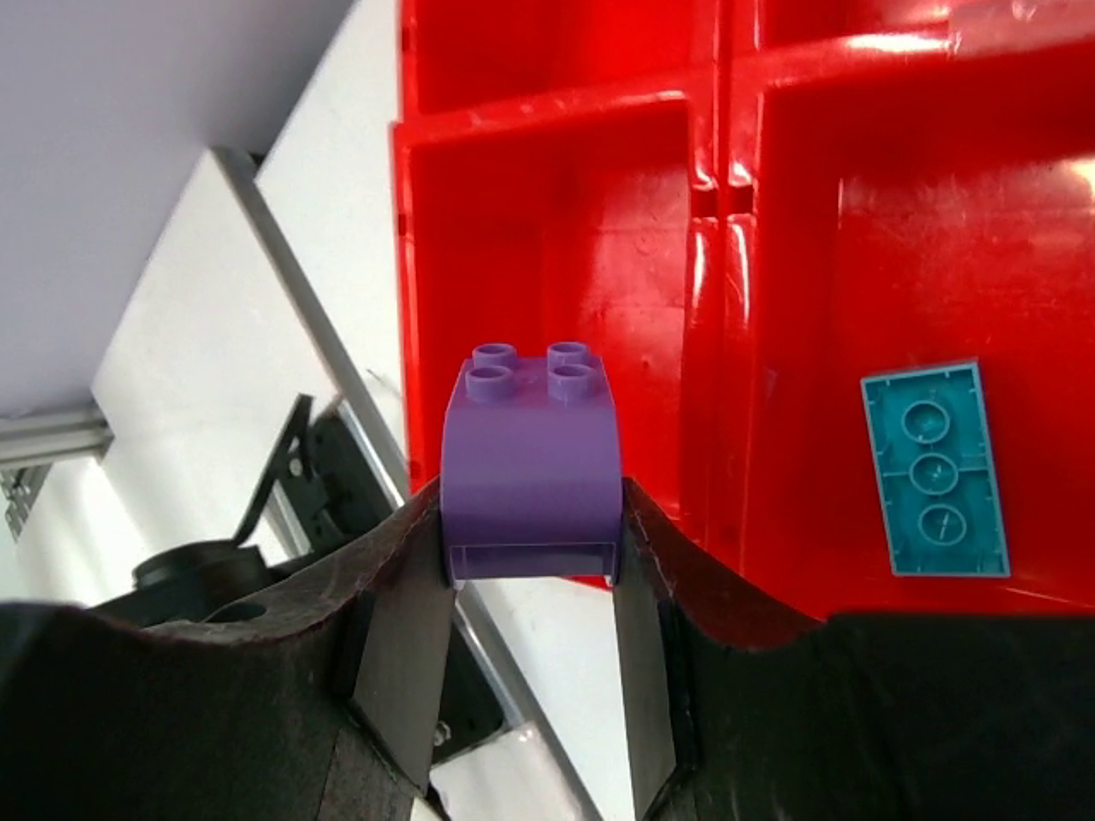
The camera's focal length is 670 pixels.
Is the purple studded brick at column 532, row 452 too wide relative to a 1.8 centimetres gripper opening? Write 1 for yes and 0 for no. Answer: 1
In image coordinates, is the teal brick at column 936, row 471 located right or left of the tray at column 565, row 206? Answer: Right.
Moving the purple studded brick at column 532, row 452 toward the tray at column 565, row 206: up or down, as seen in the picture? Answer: Up.
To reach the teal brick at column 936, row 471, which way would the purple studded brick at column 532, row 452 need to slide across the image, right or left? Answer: Right.
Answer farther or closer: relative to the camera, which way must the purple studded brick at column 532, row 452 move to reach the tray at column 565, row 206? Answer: Farther.
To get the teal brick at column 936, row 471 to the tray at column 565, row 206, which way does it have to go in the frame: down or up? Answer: Up.
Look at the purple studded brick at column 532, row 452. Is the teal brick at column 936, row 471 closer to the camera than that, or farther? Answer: Farther.
